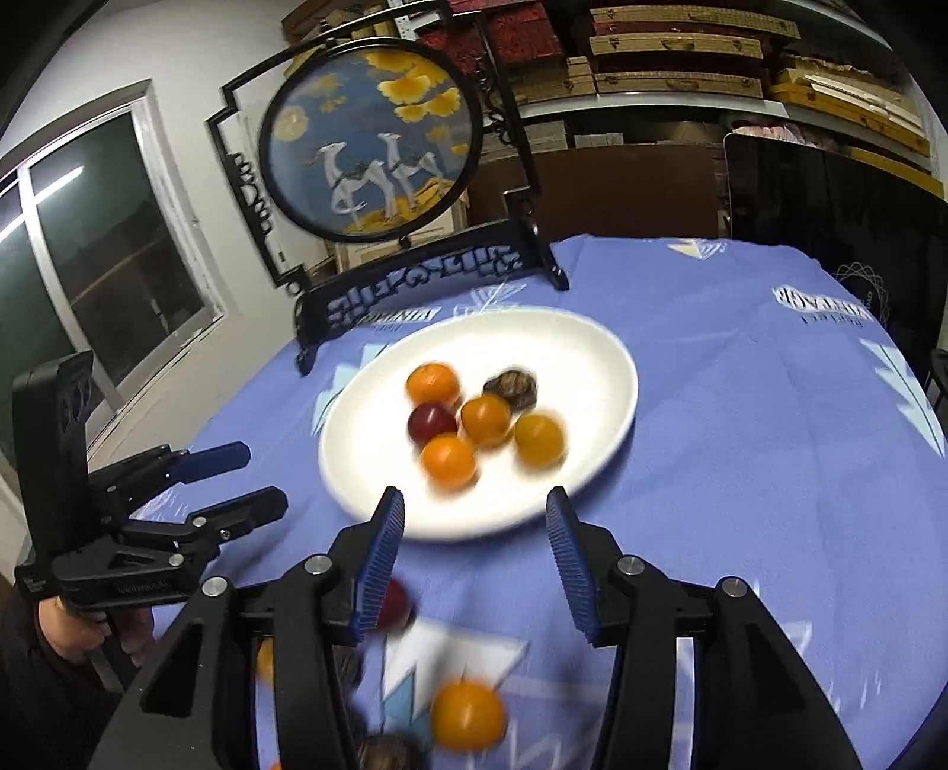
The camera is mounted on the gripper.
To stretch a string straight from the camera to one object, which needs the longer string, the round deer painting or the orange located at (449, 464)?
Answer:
The round deer painting.
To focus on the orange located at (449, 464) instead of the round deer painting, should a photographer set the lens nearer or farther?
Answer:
Nearer.
